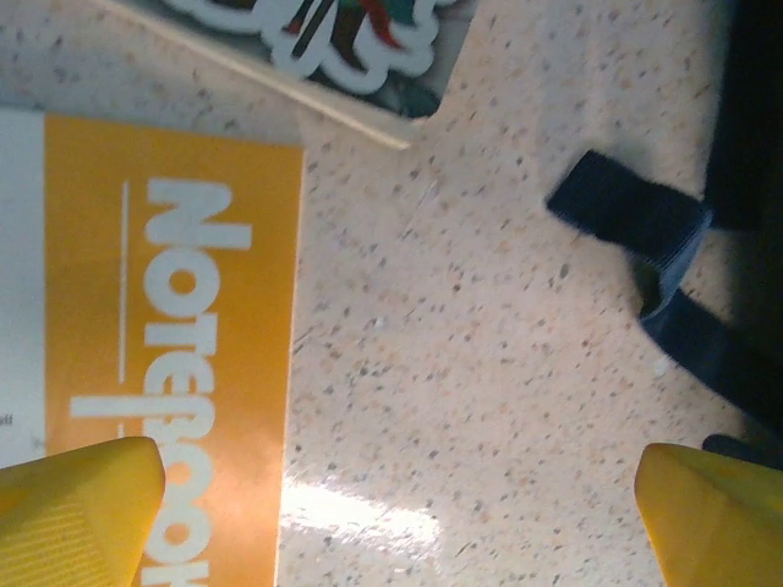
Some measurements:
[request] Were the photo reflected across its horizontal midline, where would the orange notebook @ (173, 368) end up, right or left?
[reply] left
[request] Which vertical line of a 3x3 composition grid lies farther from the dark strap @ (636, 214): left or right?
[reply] left
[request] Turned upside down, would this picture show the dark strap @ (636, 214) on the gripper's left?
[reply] yes
